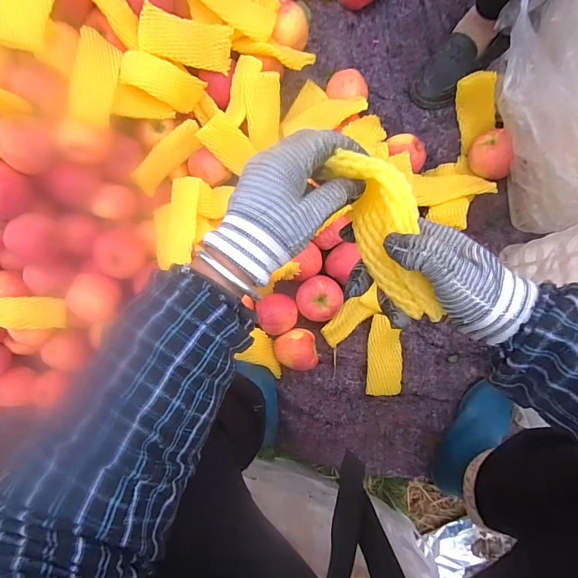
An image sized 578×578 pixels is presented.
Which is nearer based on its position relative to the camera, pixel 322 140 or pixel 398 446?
pixel 322 140

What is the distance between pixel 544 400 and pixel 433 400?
47.7cm

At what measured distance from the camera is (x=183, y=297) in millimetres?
218

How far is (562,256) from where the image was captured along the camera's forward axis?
53.8 cm

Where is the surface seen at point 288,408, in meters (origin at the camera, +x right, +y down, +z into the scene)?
(-0.002, 0.230, 0.680)

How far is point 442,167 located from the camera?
687mm

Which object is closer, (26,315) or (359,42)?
(26,315)

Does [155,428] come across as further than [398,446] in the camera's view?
No

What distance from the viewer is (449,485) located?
2.046 feet

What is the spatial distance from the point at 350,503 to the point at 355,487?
3.2 centimetres

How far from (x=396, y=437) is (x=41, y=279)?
705 mm

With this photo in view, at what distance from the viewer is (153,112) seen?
62.3cm

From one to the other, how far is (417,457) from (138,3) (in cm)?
91.1

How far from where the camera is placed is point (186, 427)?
22.3 cm

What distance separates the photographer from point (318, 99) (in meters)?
0.676

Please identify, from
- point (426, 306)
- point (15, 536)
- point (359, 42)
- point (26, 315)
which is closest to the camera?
point (15, 536)

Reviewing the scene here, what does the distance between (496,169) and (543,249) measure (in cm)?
18.2

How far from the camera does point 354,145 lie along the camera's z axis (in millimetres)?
252

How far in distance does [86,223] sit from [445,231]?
600 mm

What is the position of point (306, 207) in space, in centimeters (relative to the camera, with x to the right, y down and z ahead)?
(1.1, -5.3, 23.8)

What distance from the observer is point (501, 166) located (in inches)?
26.53

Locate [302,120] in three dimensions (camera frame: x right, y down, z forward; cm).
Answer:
(2.3, -30.7, 67.4)

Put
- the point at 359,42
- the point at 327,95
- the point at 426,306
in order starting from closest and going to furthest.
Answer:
1. the point at 426,306
2. the point at 327,95
3. the point at 359,42
